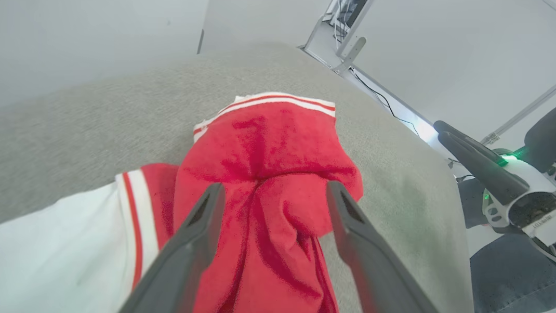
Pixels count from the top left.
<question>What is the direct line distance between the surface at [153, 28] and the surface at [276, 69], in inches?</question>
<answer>8.4</answer>
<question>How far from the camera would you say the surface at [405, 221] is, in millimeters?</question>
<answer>326</answer>
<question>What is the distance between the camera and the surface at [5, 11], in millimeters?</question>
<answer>237</answer>
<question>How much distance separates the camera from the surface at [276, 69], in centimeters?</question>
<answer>46.0</answer>
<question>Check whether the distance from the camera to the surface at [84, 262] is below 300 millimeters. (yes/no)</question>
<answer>Yes</answer>
